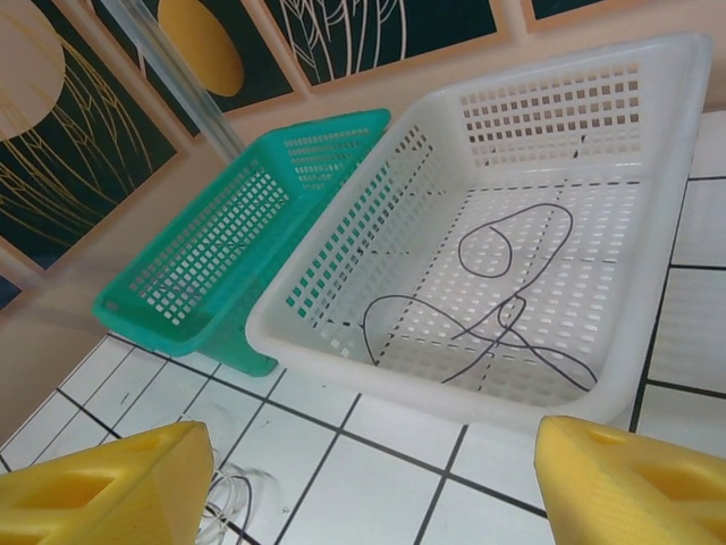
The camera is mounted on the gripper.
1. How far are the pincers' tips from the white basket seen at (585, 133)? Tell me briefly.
Distance from the fingertips to the white basket: 426 millimeters.
